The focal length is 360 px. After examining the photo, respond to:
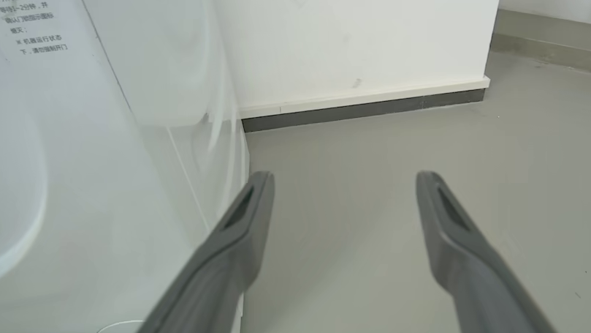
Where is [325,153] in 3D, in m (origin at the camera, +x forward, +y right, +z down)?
(0.916, 0.076, -0.035)

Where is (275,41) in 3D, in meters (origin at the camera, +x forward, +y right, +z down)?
(0.884, -0.047, -0.305)

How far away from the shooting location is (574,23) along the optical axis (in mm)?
1252

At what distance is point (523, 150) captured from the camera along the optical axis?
0.825m

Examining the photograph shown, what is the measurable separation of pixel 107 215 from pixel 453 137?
31.56 inches

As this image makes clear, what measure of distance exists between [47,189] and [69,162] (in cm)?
3.9

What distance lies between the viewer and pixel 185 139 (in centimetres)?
42.2

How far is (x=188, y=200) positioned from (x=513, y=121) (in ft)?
2.911

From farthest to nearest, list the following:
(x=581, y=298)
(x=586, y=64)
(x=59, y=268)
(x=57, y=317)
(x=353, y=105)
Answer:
(x=586, y=64), (x=353, y=105), (x=581, y=298), (x=57, y=317), (x=59, y=268)

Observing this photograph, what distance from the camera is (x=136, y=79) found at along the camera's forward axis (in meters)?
0.311

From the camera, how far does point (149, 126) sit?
0.323 metres

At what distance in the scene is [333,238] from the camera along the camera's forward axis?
2.322 ft

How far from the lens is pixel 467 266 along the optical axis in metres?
0.078

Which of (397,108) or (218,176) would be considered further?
(397,108)

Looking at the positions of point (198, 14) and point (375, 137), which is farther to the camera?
point (375, 137)

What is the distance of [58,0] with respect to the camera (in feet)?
0.782

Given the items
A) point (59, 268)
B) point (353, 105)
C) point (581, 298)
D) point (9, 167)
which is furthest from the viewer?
point (353, 105)

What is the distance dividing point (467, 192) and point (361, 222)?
24.5 centimetres

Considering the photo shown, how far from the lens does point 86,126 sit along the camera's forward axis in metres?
0.296

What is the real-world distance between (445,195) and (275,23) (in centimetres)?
83.9

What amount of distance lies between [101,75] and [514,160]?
2.771ft

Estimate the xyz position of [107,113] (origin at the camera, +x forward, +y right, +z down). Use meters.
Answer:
(0.289, -0.141, -0.040)
